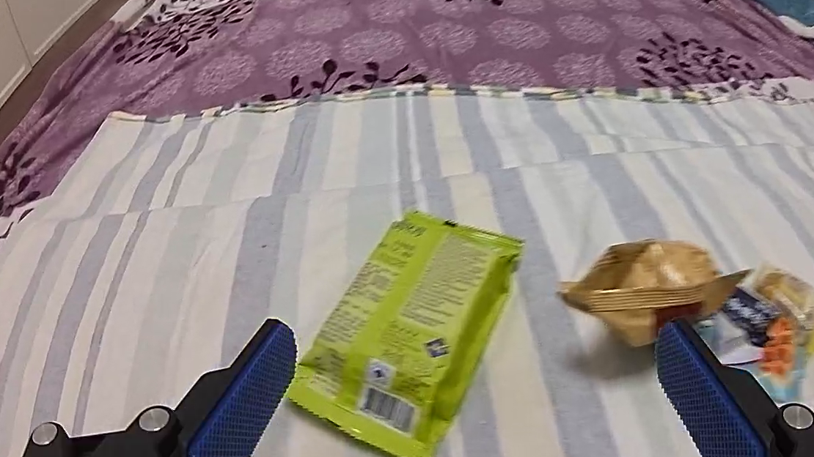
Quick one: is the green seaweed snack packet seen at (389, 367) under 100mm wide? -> yes
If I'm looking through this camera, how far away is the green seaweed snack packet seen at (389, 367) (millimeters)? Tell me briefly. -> Roughly 192mm from the viewpoint.
